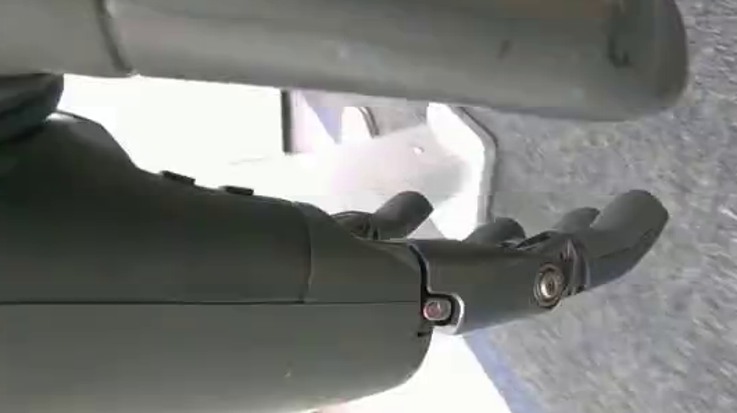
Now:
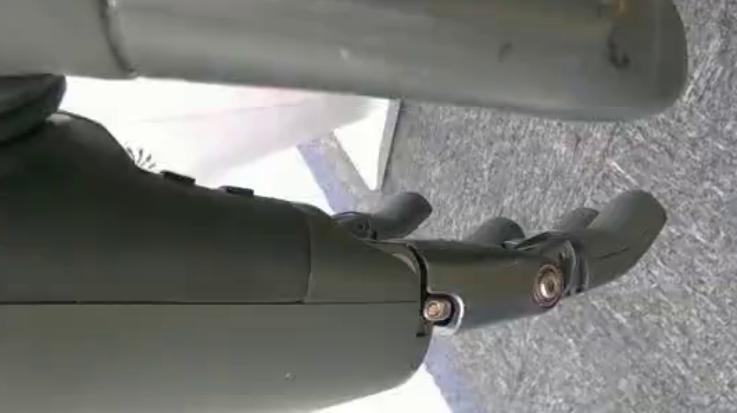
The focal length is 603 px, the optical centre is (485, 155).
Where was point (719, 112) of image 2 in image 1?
out of view
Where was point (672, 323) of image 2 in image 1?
out of view
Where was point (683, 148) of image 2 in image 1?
out of view
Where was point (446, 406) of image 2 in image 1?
out of view
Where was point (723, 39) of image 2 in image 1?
out of view
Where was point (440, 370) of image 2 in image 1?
out of view
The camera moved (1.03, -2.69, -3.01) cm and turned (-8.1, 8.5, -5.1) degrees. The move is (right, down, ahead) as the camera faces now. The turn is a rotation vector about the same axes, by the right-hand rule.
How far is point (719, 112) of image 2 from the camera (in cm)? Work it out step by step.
Same point in image 1: out of view, so can't triangulate
Depth ≈ 66.6 cm
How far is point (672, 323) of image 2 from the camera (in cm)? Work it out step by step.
Same point in image 1: out of view, so can't triangulate
Depth ≈ 76.0 cm
